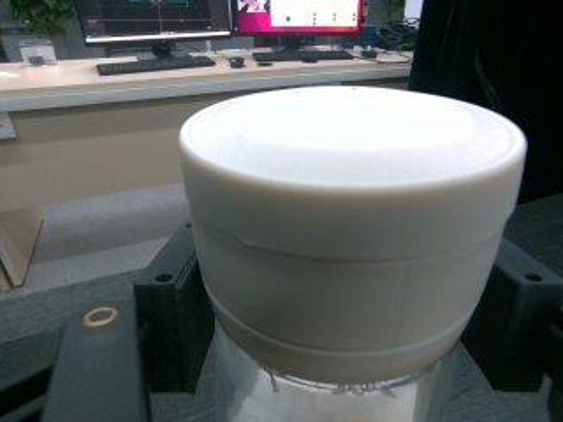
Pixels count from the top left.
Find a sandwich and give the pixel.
I'd need a view that shows the sandwich, and this one doesn't.
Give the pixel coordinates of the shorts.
This photo doesn't show any shorts.
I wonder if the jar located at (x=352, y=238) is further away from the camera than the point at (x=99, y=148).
No
